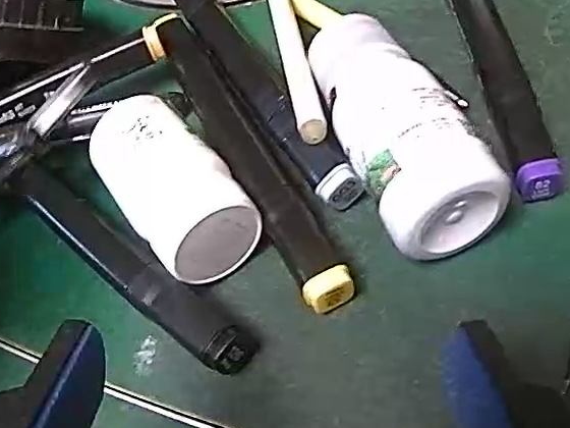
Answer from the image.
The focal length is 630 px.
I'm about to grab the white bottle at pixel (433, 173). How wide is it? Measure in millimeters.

Looks like 33 millimeters.

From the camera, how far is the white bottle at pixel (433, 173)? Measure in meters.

The white bottle at pixel (433, 173) sits about 0.16 meters away.

